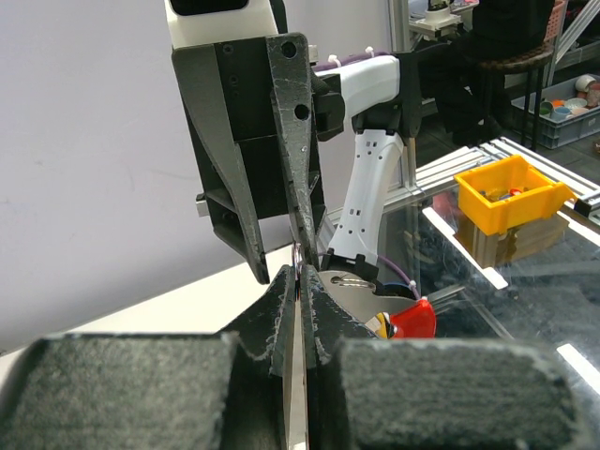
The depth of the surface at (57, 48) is 51.7 centimetres.
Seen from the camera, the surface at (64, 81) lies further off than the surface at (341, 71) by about 14.9 centimetres.
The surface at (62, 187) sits 63.4 centimetres from the camera.
